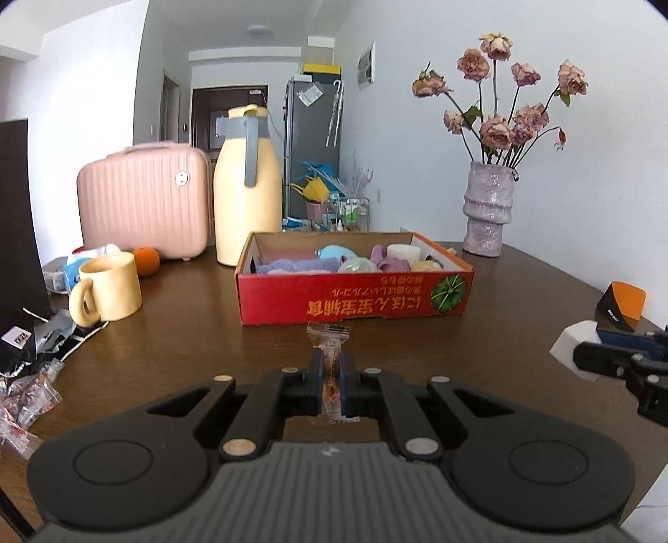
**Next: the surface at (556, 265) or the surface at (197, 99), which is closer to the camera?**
The surface at (556, 265).

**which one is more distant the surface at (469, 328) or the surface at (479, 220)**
The surface at (479, 220).

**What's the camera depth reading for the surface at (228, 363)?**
12.5 inches.

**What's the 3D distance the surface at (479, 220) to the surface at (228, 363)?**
26.7 inches.

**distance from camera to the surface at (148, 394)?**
10.1 inches.

